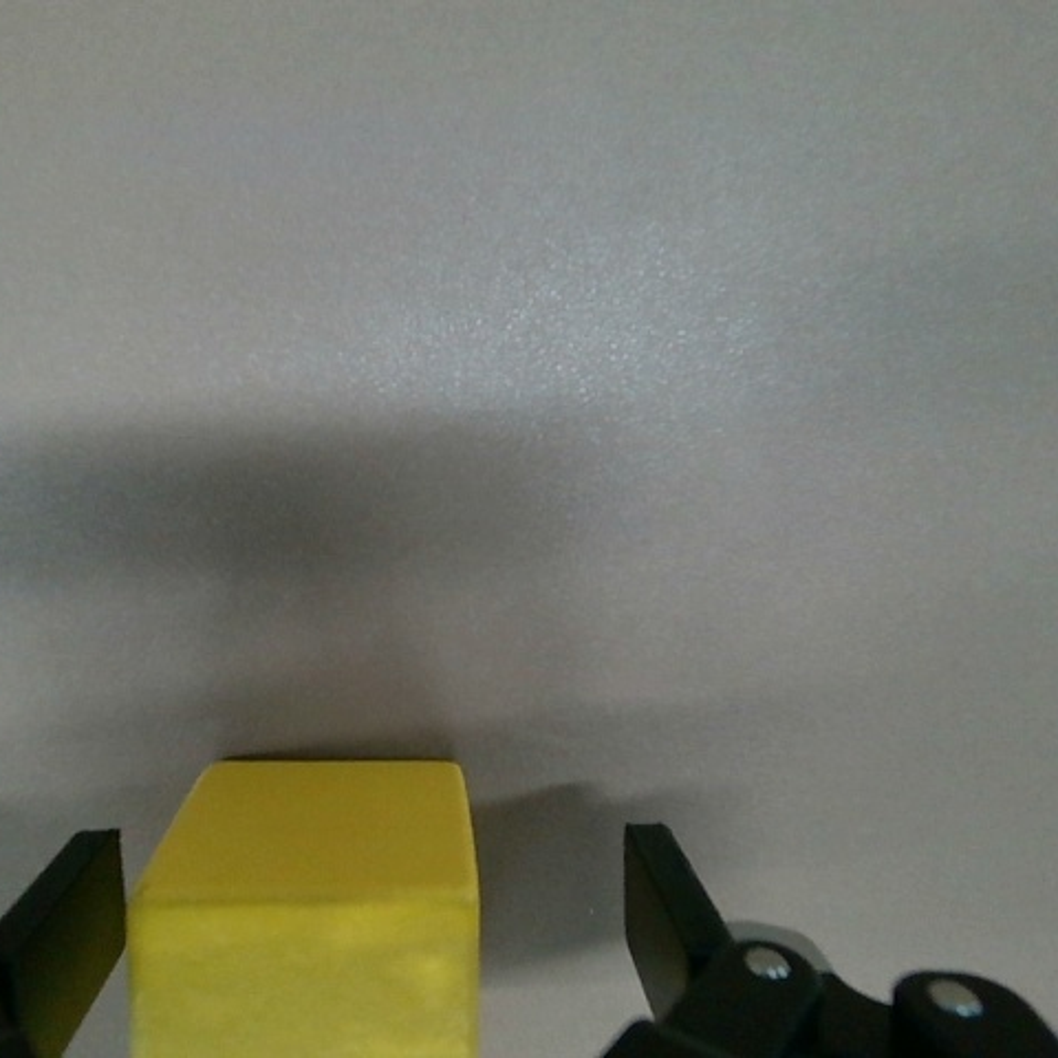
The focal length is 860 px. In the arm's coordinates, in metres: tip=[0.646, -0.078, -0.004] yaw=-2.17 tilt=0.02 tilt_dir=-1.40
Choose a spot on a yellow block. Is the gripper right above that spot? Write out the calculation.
Yellow block: pixel (305, 913)
Where the gripper would land: (374, 842)
Error right in the picture ≈ -0.007 m
Error up in the picture ≈ 0.012 m, after correcting for the viewing angle (in raw pixels, the point is below the landing spot)
Picture right, in the arm's axes = (cos(yaw), sin(yaw)) = (cos(-2.17), sin(-2.17)) = (-0.564, -0.826)
Picture up, in the arm's axes = (-sin(yaw), cos(yaw)) = (0.826, -0.564)
Move = error right × picture right + error up × picture up = -0.007 × (-0.564, -0.826) + 0.012 × (0.826, -0.564) = (0.014, -0.001) m
Target = tip + move = (0.646, -0.078) + (0.014, -0.001) = (0.660, -0.079) m
Distance to move = √(0.014² + (-0.001)²) = 0.014 m
Lined up (within 0.02 m)? 0.014 < 0.02, so yes
